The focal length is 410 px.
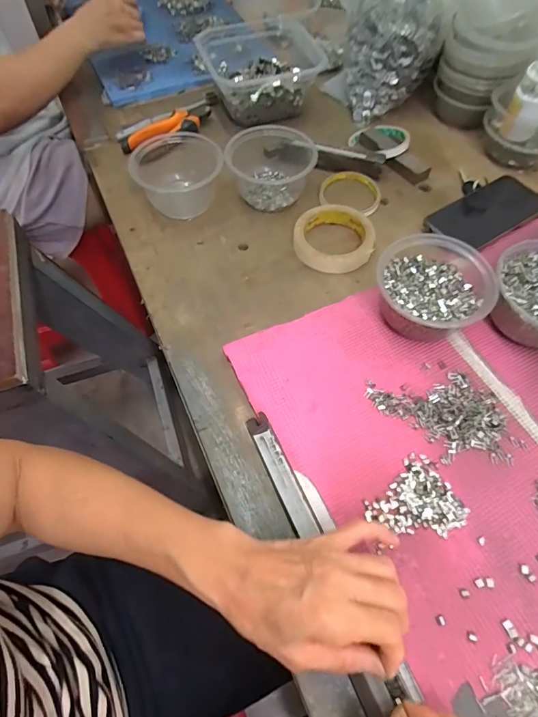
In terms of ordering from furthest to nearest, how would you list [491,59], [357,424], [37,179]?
1. [37,179]
2. [491,59]
3. [357,424]

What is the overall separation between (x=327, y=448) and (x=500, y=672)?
0.202 metres

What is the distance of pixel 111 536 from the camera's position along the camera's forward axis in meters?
0.309

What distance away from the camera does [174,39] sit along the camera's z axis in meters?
0.754

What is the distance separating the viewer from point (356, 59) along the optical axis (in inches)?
24.88

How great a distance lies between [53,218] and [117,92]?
29.0 centimetres

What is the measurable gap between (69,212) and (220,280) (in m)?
0.525

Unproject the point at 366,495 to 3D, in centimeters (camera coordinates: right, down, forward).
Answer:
(8.6, 12.1, 36.2)

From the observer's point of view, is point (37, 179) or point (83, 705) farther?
point (37, 179)

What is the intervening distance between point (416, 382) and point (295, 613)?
9.80 inches

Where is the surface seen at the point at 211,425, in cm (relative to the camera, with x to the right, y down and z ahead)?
(-5.7, 6.6, 40.4)

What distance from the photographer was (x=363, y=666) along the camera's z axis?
27.1cm

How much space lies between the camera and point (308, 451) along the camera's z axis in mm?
382

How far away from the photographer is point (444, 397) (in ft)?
1.320

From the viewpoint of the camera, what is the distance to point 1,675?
0.250 m

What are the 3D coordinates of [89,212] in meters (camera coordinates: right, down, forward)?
(-0.390, -0.317, 0.893)

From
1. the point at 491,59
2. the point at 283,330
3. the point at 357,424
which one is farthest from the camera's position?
the point at 491,59

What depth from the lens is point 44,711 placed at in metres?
0.297

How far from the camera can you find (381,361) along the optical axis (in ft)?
1.403

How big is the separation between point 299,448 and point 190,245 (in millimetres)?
290

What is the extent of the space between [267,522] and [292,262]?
30.6 cm

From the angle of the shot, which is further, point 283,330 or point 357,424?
point 283,330

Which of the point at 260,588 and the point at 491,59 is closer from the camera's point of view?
the point at 260,588
